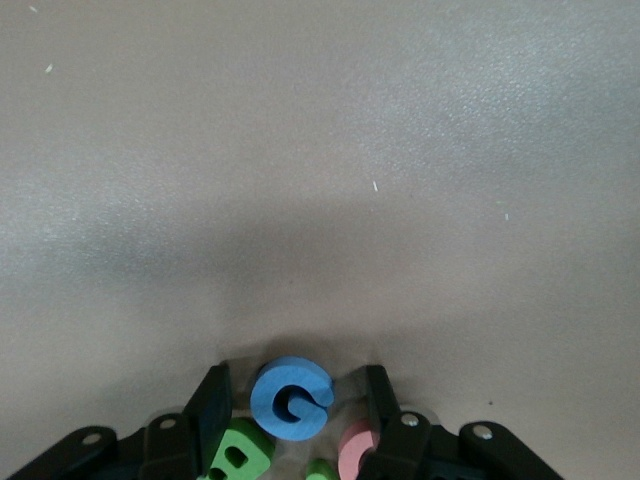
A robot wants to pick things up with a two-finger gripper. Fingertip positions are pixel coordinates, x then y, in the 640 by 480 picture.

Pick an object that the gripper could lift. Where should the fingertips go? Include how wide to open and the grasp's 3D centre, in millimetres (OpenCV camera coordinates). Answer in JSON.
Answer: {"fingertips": [[227, 378], [357, 410]], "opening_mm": 53, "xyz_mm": [-12, 60, 153]}

